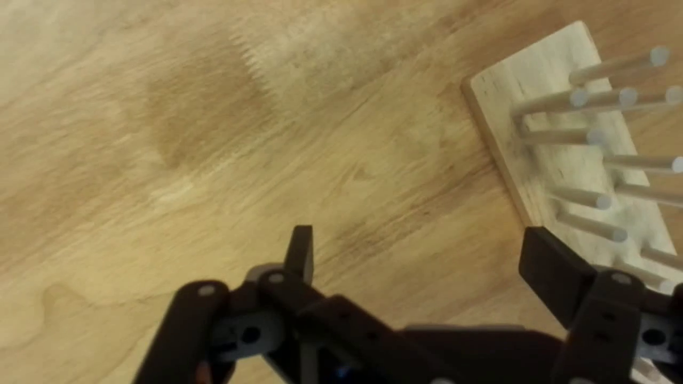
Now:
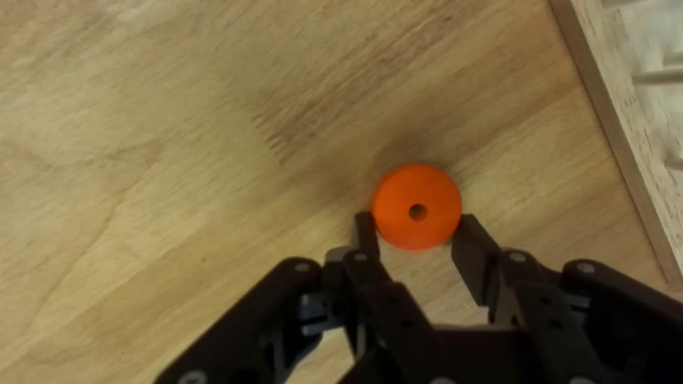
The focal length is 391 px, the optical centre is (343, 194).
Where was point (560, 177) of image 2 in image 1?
hidden
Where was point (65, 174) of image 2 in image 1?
[102, 312]
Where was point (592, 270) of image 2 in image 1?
on the gripper
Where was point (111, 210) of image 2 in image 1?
[134, 343]
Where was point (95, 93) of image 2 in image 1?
[135, 252]
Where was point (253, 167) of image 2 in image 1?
hidden
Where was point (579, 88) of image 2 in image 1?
hidden
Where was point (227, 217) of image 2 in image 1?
hidden
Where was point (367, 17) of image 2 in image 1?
[358, 209]
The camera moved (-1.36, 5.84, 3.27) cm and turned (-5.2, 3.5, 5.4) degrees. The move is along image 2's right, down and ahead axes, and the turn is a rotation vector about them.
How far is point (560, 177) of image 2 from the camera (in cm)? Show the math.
Same point in image 1: hidden, so can't triangulate
Depth by eye ≈ 17.5 cm
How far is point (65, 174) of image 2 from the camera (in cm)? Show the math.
Same point in image 1: (102, 312)
Lens distortion: small
Without the rotation = (102, 312) rotated by (5.2, -3.5, -5.4) degrees = (86, 301)
Shift in y = 301 - 174 = 127 px
Pixels from centre = 301 - 194 = 107 px
Depth = (focal length · move down - pixels from centre · move ahead) / shift = (391 · 5.84 - 107 · 3.27) / 127 = (2283.44 - 349.89) / 127 = 1933.55 / 127 = 15.2 cm
